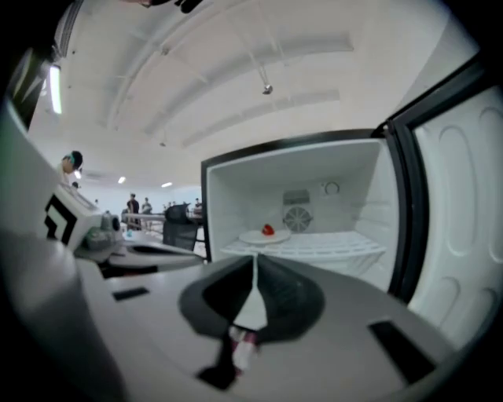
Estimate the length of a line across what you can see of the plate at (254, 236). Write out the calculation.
Actual size: about 14.3 cm
Edges: (239, 237), (289, 237)
Apparent size = 289 - 239 = 50 px
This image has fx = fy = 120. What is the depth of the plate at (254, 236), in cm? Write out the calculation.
Distance = focal length * actual size / apparent size = 120 * 14.3 / 50 = 34.3 cm
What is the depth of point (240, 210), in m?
0.38
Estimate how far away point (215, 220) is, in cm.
27.6
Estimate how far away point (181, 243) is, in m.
0.86
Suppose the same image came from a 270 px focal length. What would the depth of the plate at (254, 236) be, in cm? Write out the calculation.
Distance = focal length * actual size / apparent size = 270 * 14.3 / 50 = 77.2 cm
